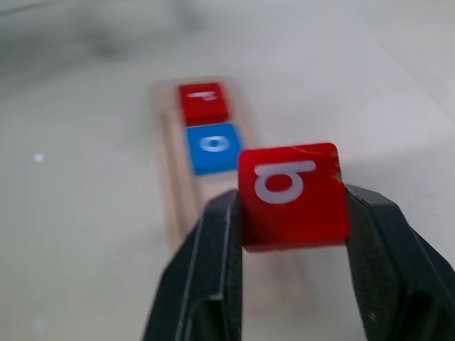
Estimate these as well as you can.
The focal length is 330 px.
- To correct an aim that landed on the red block seen at 291,187 when the blue block seen at 215,146 was the target, which way in the image should it move, left or right?
= left
- If the camera faces along -z, as in OpenGL, which would have the larger z coordinate, the blue block seen at 215,146 or the red block seen at 291,187?
= the red block
